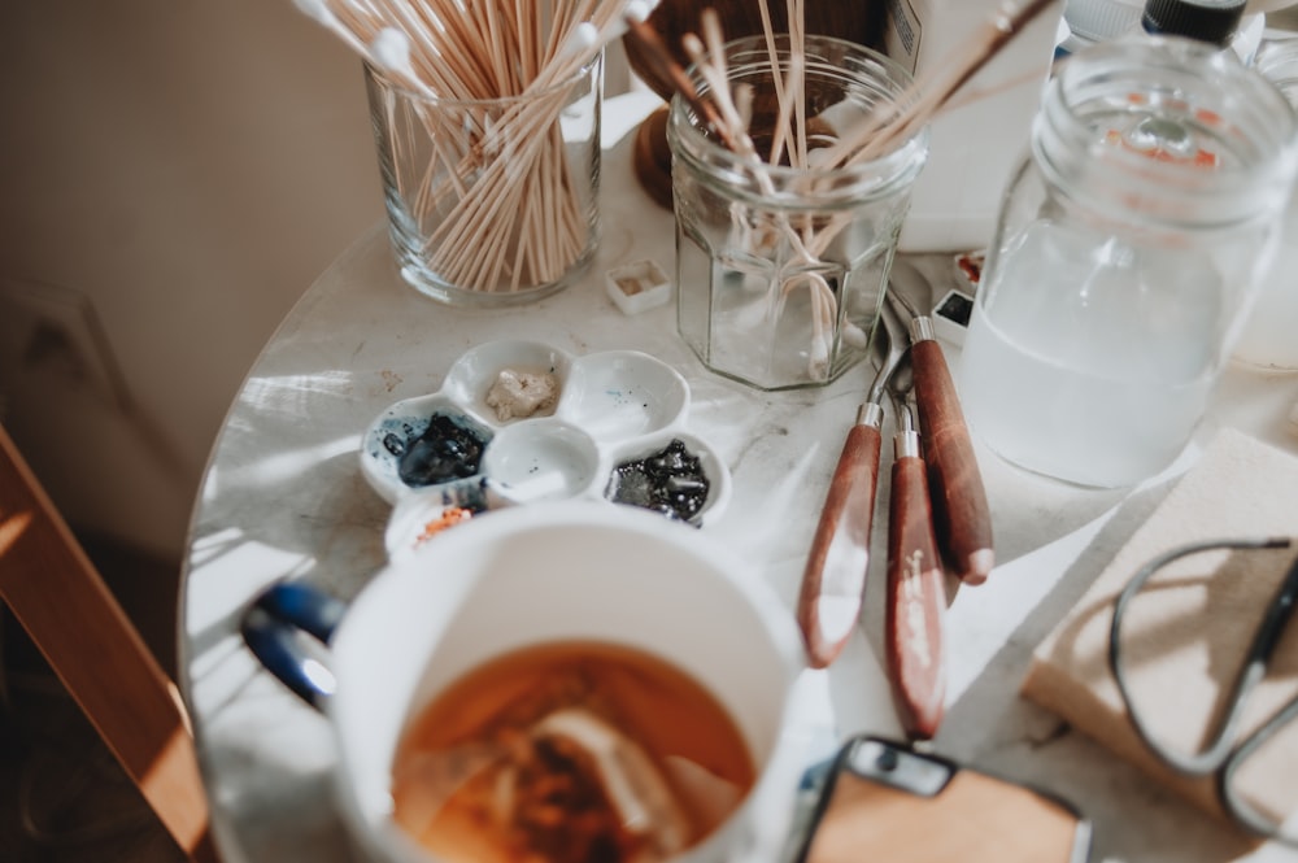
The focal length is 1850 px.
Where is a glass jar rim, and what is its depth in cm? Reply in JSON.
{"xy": [784, 174], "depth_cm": 56.7}
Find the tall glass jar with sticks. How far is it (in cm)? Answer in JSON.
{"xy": [787, 204], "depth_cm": 57.6}
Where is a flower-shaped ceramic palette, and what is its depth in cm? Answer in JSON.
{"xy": [543, 437], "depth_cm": 60.1}
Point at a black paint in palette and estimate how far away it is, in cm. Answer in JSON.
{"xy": [662, 483], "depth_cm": 58.5}
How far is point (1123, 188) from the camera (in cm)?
52.8
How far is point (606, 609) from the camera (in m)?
0.499
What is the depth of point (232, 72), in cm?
81.3
